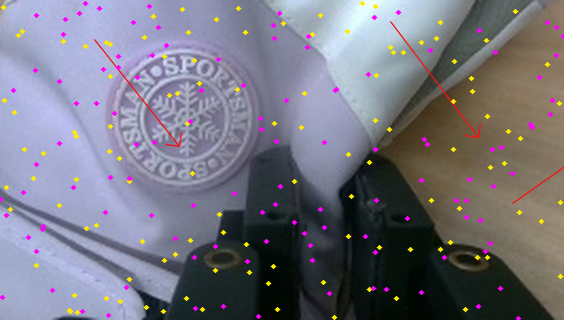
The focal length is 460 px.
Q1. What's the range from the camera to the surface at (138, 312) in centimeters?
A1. 7.9

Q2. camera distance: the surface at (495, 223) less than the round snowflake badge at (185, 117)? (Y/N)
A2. N.

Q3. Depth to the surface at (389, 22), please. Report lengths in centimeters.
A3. 8.6

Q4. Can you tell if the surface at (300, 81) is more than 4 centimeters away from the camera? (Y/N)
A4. Y.

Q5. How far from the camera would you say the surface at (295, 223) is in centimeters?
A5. 7.8

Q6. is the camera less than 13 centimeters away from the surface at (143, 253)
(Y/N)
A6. Y.

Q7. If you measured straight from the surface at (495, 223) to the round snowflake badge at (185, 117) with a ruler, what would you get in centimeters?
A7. 9.6

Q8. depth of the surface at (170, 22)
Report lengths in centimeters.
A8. 8.6

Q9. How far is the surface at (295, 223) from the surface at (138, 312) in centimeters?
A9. 3.2

